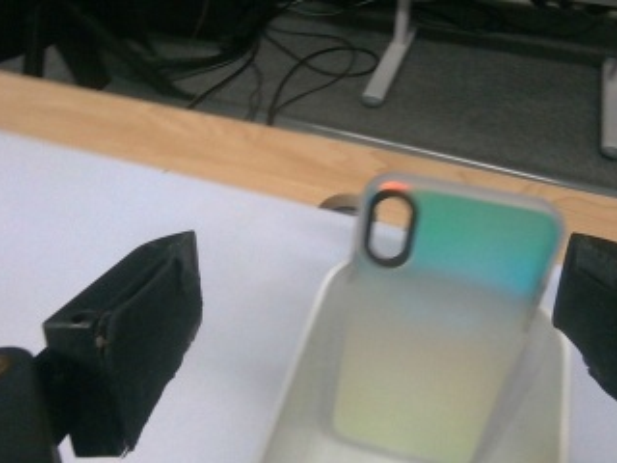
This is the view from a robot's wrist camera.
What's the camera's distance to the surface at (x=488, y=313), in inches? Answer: 6.3 inches
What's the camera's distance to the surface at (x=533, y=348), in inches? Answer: 6.4 inches
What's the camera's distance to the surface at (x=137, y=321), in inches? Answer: 2.8 inches
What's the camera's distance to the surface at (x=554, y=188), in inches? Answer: 13.4 inches
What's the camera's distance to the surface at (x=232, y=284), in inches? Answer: 11.2 inches
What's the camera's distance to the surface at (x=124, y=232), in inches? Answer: 12.5 inches
